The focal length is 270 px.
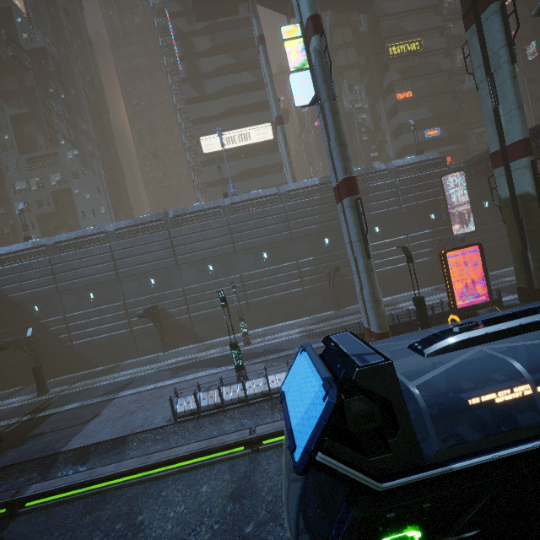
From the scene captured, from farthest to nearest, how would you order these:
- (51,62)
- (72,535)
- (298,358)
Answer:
(51,62), (72,535), (298,358)

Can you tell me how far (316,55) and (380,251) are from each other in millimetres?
18993

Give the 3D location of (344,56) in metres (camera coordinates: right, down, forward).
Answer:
(10.76, -30.70, 38.91)

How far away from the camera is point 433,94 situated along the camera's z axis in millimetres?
38000

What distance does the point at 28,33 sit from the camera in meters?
36.8

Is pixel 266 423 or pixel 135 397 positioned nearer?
pixel 266 423

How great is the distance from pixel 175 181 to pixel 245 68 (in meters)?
31.7

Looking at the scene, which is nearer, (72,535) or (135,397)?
(72,535)

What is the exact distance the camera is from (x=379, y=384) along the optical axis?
13.4ft

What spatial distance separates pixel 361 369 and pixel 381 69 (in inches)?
1944

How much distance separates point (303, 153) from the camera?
63688mm

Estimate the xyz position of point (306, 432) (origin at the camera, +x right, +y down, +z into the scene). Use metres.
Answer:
(0.55, 2.45, 4.07)

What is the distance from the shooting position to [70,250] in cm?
2720

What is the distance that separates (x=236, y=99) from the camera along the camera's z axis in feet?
127

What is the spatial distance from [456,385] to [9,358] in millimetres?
37029

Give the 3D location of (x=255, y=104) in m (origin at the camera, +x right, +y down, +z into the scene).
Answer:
(-2.14, -24.04, 39.16)

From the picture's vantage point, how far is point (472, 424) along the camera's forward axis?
15.7 ft

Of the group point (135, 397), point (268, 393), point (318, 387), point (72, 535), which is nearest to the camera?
point (318, 387)

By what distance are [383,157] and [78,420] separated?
4598cm

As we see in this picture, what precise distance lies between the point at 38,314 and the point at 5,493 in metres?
20.3

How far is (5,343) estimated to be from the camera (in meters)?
23.5

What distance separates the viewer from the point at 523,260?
17047mm
